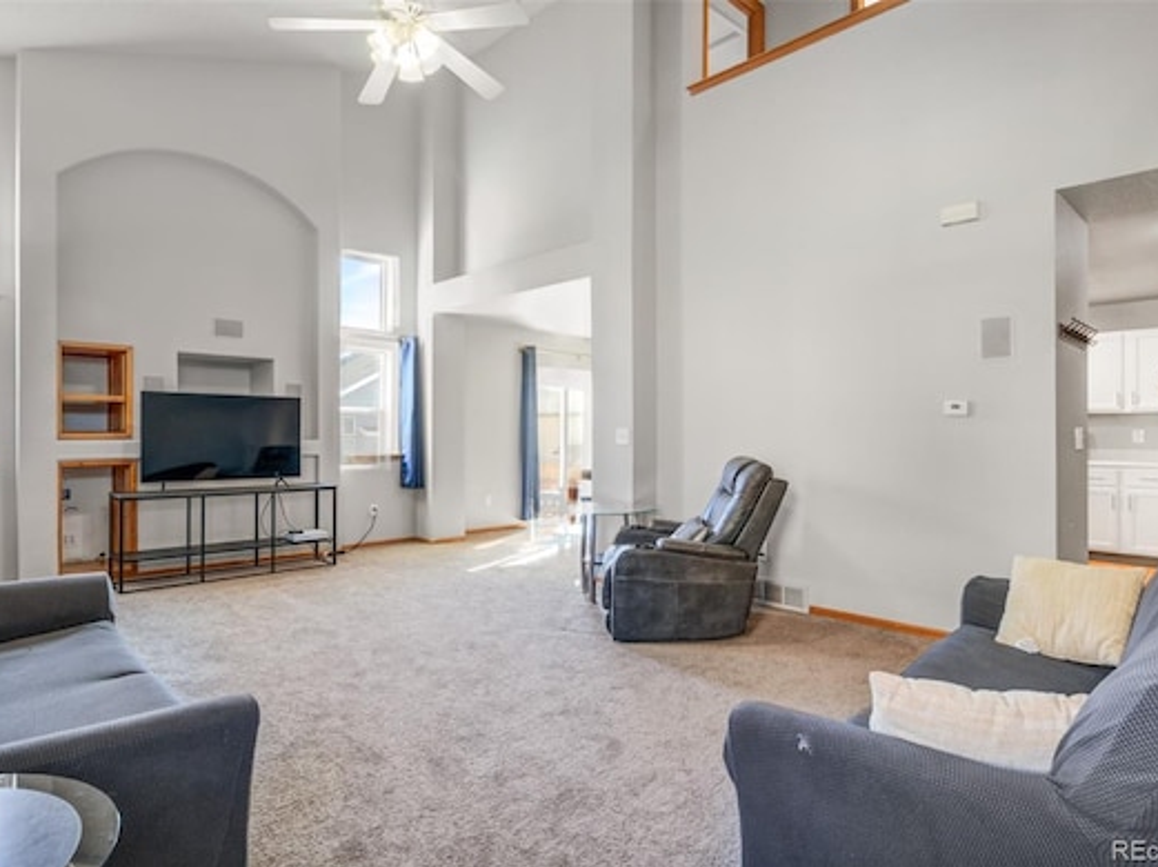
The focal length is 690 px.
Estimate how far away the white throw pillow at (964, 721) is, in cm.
127.8
